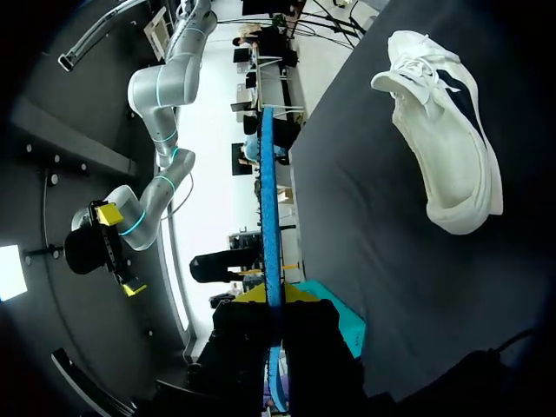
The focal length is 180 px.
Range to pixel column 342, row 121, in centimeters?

around 42.9 cm

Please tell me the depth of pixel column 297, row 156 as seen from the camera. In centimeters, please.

around 89.1 cm

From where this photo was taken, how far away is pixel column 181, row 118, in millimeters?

around 3085 mm

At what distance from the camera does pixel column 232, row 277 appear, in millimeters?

around 2071 mm

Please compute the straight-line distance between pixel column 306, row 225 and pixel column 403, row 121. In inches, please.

around 29.4 in

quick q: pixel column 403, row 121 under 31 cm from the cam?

yep

